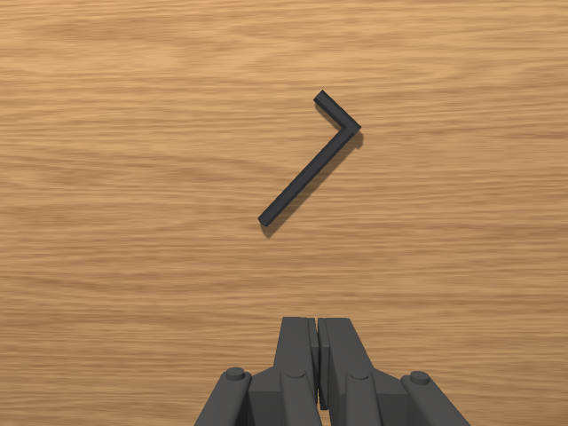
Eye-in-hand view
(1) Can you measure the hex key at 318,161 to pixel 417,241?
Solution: 6.2 cm
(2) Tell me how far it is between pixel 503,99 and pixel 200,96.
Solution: 13.9 cm
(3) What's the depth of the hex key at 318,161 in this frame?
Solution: 21.6 cm
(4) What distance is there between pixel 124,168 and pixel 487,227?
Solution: 17.7 cm
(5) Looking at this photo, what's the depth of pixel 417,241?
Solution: 22.4 cm
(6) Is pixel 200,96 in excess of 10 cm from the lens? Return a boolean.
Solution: true
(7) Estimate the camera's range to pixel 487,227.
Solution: 22.0 cm
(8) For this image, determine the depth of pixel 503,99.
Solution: 21.1 cm
